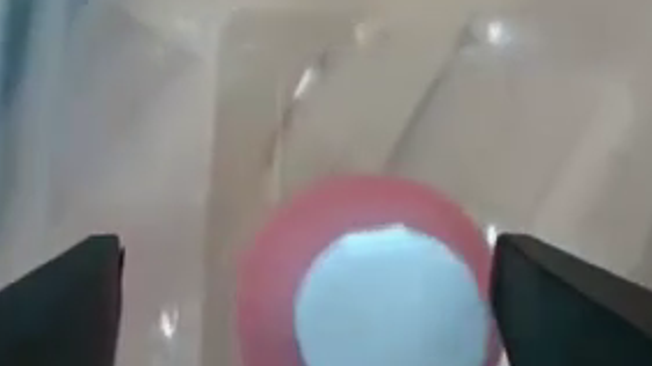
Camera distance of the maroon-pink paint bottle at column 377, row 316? 4.4in.
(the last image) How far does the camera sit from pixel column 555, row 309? 3.7in.
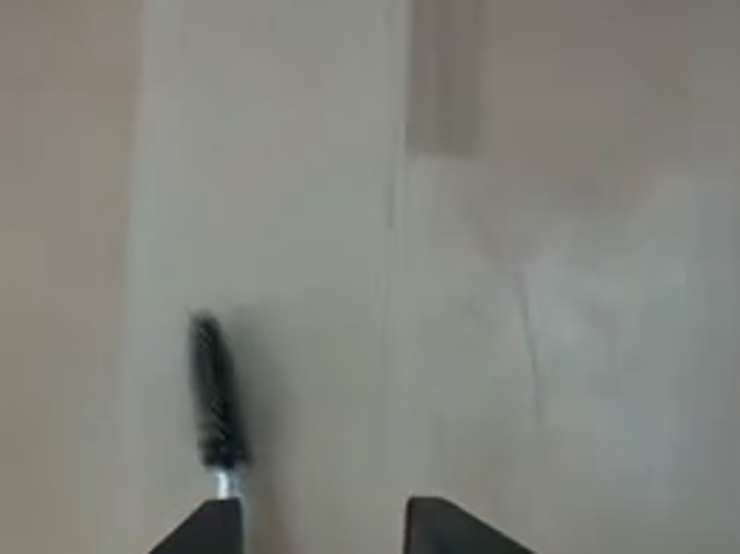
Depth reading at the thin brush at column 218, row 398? 5.7in.
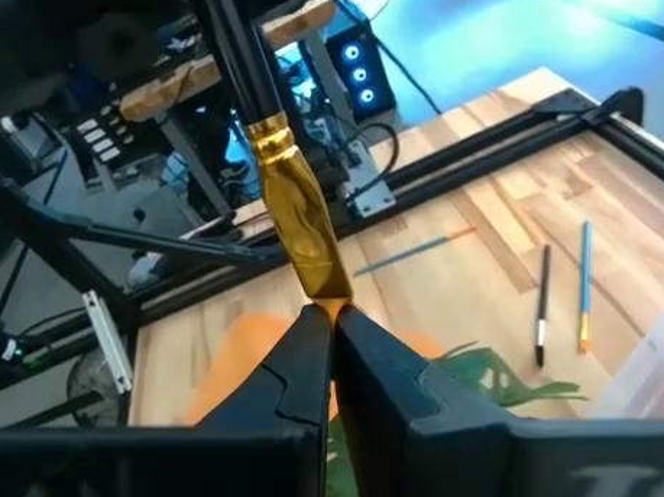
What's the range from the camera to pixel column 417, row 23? 121.3in.
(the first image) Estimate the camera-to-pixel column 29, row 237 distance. 10.7in.
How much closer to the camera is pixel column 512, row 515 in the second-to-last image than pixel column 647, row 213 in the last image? 16.0in.
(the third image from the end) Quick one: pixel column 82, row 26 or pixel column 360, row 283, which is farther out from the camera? Pixel column 82, row 26.
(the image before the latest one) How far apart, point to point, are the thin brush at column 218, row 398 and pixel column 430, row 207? 1.8in.
